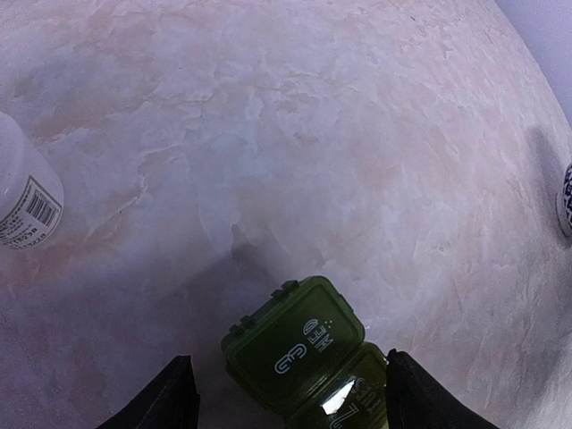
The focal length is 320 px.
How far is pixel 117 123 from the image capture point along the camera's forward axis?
4.31 inches

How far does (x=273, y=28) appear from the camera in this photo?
151 millimetres

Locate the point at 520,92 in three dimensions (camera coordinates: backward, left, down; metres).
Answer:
(-0.268, -0.262, -0.138)

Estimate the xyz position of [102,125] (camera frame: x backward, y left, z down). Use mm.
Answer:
(-107, 73, -35)

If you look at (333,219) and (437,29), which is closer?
(333,219)

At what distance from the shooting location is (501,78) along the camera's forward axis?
25.4 centimetres

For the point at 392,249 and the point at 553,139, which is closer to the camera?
the point at 392,249

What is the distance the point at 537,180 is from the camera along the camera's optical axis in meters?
0.227

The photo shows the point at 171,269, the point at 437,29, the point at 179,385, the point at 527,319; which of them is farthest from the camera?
the point at 437,29

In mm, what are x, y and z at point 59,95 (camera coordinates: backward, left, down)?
(-102, 96, -51)

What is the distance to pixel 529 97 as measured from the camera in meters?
0.279

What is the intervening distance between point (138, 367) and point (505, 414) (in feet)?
0.735

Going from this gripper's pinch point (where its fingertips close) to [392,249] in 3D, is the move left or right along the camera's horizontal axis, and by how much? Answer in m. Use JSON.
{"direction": "right", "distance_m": 0.048}

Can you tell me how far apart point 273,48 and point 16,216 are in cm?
13.7

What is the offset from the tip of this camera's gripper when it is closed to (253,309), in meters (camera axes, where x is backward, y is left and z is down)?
(-0.018, 0.014, -0.016)

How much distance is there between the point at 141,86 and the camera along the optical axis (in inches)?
4.60

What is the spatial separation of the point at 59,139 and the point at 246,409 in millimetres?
126

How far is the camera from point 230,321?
108 mm

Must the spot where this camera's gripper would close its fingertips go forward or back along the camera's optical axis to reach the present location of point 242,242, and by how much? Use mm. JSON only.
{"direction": "forward", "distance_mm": 23}

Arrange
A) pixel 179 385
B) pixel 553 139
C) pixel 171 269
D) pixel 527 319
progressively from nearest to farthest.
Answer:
pixel 179 385 → pixel 171 269 → pixel 527 319 → pixel 553 139

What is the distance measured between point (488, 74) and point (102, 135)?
1.036ft

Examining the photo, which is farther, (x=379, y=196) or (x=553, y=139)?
(x=553, y=139)

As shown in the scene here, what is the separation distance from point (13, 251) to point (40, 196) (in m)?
0.034

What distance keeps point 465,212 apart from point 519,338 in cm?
10.4

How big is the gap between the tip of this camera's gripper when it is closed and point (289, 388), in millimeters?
10

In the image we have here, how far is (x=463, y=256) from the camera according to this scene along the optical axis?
16.0cm

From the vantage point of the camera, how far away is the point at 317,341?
90mm
